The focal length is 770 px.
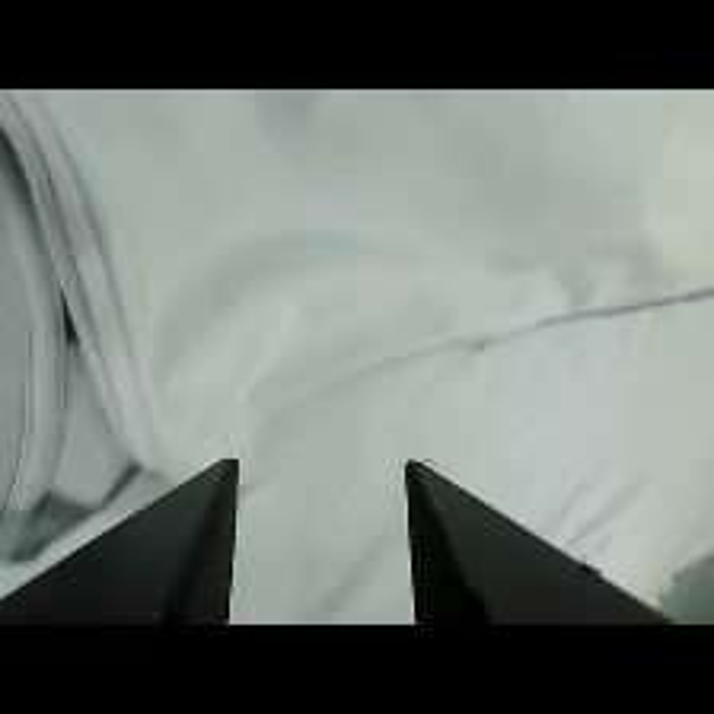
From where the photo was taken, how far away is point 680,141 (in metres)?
0.372

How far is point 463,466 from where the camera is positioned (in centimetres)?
36.0

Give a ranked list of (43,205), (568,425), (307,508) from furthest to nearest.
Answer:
(568,425) → (307,508) → (43,205)

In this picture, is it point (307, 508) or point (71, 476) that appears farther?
point (307, 508)

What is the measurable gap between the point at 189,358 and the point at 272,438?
0.165 feet

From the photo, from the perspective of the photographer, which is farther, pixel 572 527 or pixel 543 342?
pixel 572 527

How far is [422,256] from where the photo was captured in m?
0.301

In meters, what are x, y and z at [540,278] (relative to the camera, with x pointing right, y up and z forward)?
(0.094, 0.041, 0.347)

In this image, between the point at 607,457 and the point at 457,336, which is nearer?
the point at 457,336

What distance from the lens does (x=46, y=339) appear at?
22.4 centimetres

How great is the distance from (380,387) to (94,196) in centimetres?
14.0

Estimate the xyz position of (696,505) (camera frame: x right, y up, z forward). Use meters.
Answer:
(0.246, -0.092, 0.518)

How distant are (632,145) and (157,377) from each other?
0.245 meters

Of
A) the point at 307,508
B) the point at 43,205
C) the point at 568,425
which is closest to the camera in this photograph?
the point at 43,205

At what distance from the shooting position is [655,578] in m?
0.516

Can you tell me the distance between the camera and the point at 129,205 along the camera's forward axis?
0.226m

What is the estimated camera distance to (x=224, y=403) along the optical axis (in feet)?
0.885

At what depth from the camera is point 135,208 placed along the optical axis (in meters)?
0.227

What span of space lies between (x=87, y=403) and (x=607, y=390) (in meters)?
0.281

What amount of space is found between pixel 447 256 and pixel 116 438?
0.484 feet

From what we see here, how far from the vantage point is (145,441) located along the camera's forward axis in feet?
0.840

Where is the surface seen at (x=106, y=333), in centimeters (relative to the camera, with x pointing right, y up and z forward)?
(-6.9, 1.1, 23.5)

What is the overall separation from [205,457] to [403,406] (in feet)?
0.301
